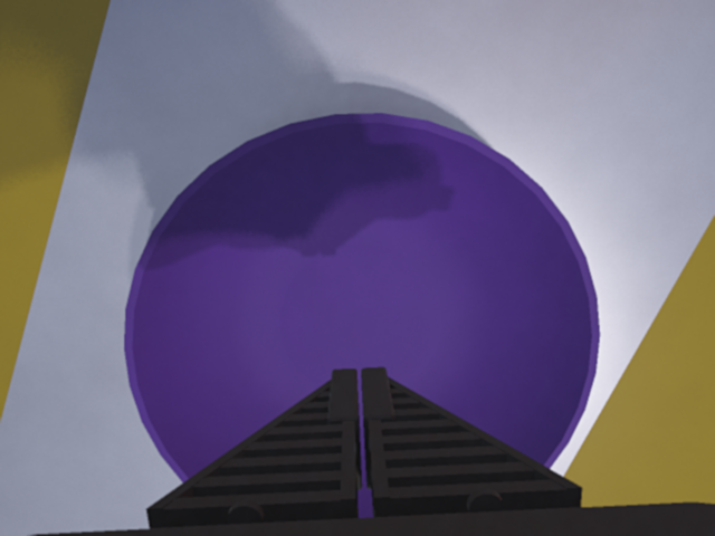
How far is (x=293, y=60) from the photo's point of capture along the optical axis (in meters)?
0.18

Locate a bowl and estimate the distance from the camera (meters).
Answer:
(360, 288), 0.202 meters

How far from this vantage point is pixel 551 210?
15.8cm

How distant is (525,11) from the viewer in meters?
0.18

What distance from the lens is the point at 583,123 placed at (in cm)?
19.2

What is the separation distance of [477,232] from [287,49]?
10.2 cm

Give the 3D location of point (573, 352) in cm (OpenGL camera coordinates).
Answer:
(8.1, -3.1, -17.7)

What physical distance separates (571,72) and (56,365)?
25.2 centimetres

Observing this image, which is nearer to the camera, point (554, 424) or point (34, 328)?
point (554, 424)

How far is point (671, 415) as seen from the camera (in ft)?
0.74

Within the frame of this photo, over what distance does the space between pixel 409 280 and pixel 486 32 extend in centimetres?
10.2

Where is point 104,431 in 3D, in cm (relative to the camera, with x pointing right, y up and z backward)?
(-11.8, -7.6, -22.1)

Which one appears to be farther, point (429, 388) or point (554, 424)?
point (429, 388)

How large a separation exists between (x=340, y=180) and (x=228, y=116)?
5.3 cm

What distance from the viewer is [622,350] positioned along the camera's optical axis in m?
0.22

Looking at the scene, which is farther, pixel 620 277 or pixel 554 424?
pixel 620 277

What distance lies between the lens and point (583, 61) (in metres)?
0.19

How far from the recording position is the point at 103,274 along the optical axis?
0.20m
